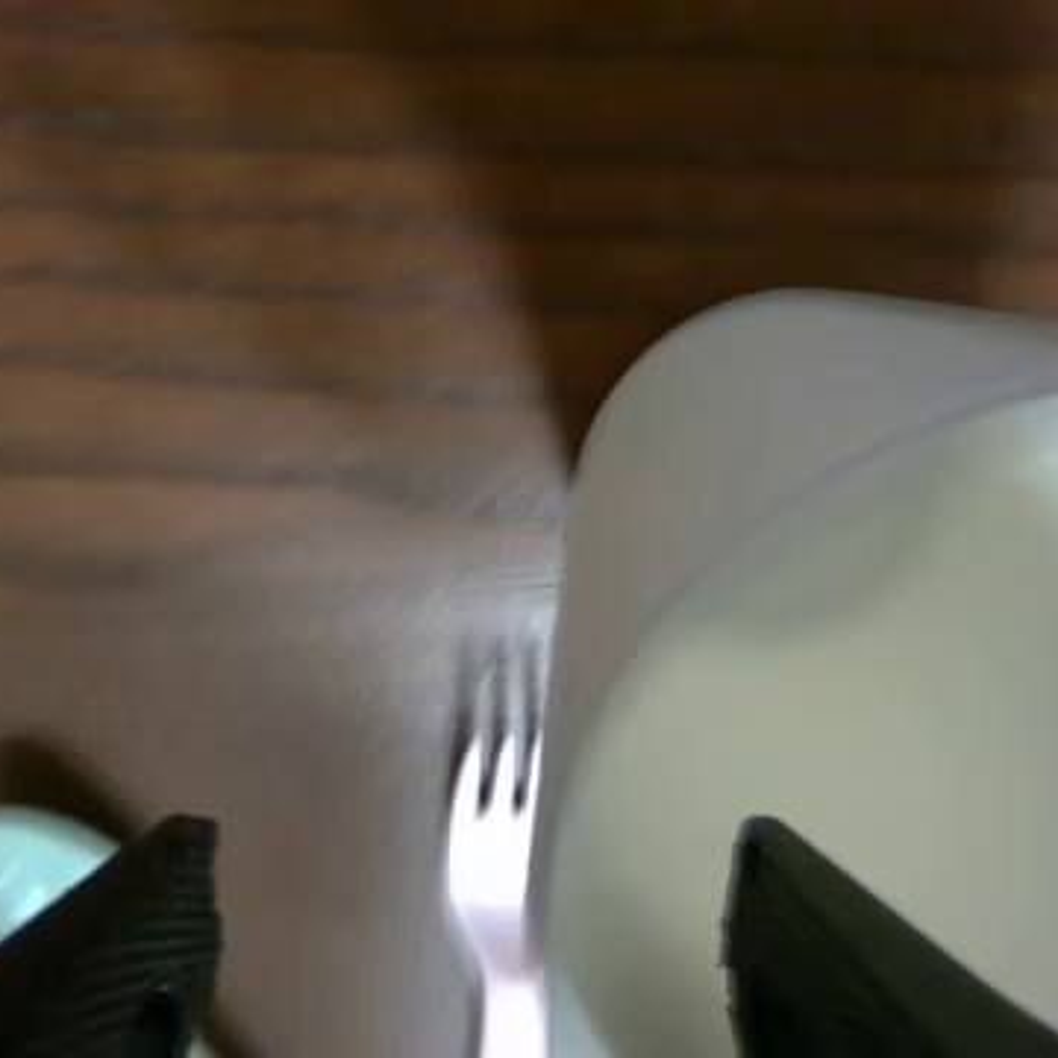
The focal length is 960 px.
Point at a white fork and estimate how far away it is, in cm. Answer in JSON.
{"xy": [498, 777], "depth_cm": 16.6}
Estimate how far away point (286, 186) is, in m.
0.13
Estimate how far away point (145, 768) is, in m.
0.17
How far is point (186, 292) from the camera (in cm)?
13.6
